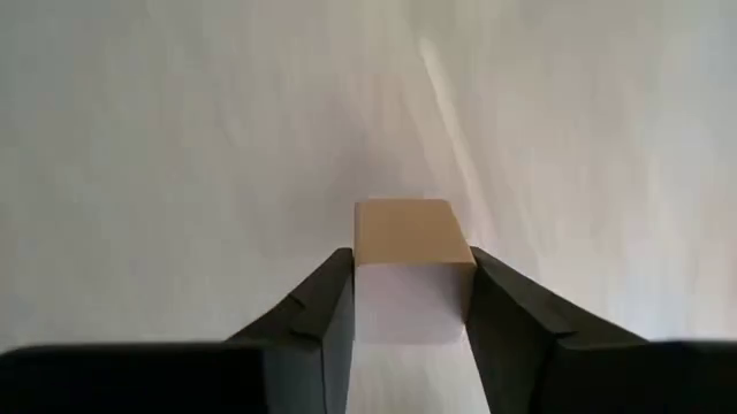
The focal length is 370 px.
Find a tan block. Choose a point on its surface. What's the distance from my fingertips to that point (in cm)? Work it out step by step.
Where the fingertips would meet: pixel (402, 269), depth ~ 10.9 cm
Tan block: pixel (403, 235), depth ~ 9.9 cm
Ahead = object depth - fingertip depth = 9.9 - 10.9 = -1.0 cm
Right of the fingertips ~ -0.1 cm
Down from the fingertips ~ -1.1 cm
Distance = sqrt(ahead**2 + right**2 + down**2) = sqrt((-1.0)**2 + (-0.1)**2 + (-1.1)**2) = 1.5 cm
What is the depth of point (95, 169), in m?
0.203
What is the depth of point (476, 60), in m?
0.195
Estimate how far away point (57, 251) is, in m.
0.207
